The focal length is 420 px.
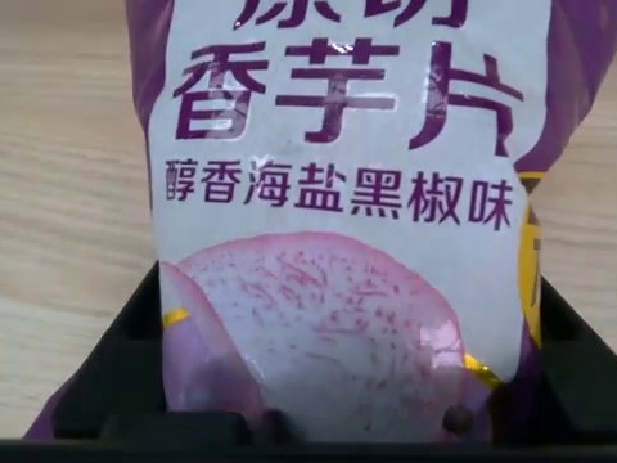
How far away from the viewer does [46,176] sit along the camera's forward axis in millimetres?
195

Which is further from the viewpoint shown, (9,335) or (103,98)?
(103,98)

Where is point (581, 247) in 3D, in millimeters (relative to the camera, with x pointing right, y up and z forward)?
(111, -7, 171)

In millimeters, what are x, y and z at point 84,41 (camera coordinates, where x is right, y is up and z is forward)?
(-125, 105, 231)

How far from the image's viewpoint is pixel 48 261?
176 mm

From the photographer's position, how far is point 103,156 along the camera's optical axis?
0.198m

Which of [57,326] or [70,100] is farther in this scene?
[70,100]

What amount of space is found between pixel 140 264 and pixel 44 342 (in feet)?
0.150

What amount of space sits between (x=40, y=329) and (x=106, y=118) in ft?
0.342

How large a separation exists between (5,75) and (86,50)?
45 mm

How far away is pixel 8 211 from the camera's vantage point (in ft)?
0.616

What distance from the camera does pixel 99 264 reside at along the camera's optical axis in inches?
6.86

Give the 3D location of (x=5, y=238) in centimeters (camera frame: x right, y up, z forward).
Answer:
(-13.2, -0.3, 18.2)

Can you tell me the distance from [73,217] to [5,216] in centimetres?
3.3

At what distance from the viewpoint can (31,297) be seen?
0.556 feet

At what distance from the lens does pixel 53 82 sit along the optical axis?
0.722ft

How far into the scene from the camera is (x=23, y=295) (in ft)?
0.559

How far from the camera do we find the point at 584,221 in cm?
17.6

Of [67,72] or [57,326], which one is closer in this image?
[57,326]

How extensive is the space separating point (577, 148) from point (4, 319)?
25.6cm

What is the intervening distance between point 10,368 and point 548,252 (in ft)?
0.706
